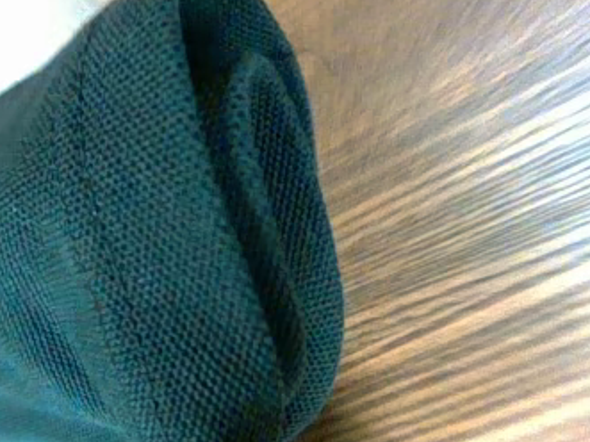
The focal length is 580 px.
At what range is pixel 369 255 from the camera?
134mm

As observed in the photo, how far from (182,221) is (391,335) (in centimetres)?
7.9

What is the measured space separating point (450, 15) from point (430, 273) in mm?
54

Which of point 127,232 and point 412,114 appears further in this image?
point 412,114

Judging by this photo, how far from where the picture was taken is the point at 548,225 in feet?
0.418

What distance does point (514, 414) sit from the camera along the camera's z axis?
14.7 cm

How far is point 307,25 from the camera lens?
0.116 meters

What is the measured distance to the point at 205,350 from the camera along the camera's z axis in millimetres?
78

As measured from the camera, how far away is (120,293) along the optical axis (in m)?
0.079

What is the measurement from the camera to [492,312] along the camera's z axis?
13.7cm

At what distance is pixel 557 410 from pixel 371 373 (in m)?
0.044

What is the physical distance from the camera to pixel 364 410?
15.2 centimetres

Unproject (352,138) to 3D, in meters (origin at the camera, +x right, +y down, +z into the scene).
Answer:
(0.011, -0.017, 0.124)

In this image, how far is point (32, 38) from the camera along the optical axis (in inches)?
4.81

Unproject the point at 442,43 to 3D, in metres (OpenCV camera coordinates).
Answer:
(0.027, -0.033, 0.115)

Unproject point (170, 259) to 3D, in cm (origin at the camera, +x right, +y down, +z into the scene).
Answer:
(-1.7, 0.5, 7.8)

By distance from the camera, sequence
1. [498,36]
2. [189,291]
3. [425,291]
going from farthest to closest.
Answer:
1. [425,291]
2. [498,36]
3. [189,291]

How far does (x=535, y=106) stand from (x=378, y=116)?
0.095ft

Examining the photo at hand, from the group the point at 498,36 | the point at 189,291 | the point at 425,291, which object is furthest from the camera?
the point at 425,291

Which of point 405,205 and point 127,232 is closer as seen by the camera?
point 127,232

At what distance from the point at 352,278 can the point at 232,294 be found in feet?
0.205
